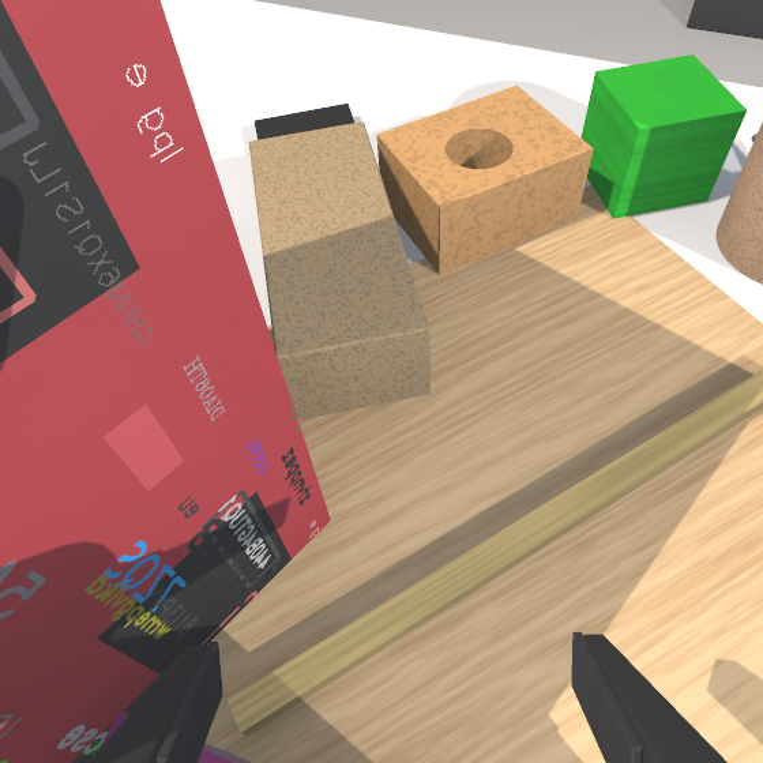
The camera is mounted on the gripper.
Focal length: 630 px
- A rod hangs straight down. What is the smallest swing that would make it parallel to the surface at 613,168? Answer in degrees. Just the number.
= 0
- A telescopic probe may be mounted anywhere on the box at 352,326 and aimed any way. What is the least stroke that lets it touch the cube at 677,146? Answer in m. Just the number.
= 0.109
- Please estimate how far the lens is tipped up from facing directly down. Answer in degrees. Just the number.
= 36
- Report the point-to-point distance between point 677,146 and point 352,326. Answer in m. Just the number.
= 0.171
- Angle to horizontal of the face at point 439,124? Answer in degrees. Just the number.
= 0
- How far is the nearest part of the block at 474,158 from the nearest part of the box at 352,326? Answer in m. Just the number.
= 0.004
